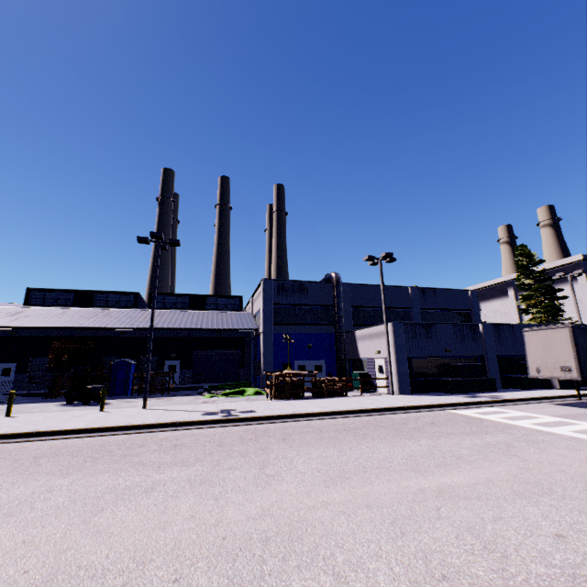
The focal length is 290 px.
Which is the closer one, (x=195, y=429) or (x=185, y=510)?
(x=185, y=510)

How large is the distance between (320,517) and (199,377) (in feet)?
94.5

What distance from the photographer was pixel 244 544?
4352mm

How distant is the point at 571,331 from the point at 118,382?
3075 cm

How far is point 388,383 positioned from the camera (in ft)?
70.4

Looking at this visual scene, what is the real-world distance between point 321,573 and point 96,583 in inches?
110

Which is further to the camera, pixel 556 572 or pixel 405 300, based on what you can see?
pixel 405 300

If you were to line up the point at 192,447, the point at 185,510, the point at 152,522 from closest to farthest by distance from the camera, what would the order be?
the point at 152,522 → the point at 185,510 → the point at 192,447

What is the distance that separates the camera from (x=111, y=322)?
25969 mm

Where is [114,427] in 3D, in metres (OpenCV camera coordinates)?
(-7.10, 5.32, 11.62)

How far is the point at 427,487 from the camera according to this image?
20.2ft

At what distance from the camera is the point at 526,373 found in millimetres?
22500

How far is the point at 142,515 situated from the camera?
5230 mm

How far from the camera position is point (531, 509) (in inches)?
204

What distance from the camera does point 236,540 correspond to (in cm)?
445

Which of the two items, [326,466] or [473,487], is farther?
[326,466]

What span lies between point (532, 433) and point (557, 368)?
7.89m

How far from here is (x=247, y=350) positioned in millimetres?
32844

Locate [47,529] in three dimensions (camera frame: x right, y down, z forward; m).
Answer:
(-4.07, 3.90, 4.85)

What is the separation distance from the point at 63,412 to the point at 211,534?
15.5 m

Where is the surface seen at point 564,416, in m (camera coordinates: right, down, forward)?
(12.00, 5.46, 12.99)

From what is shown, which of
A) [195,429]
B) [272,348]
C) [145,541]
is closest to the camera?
[145,541]

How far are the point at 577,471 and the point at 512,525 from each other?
3.75 metres
